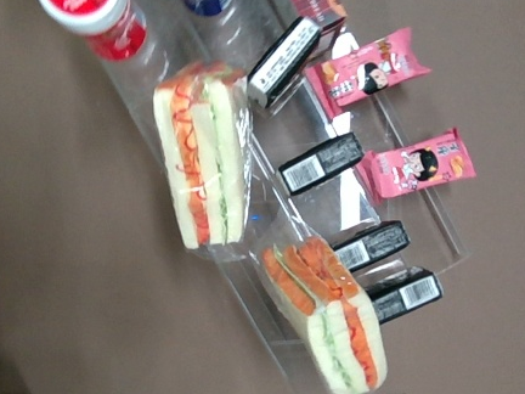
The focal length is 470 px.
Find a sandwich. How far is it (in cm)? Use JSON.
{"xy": [321, 299], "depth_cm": 30.2}
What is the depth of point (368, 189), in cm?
50.1
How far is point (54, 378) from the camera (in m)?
0.541
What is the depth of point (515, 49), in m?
0.553
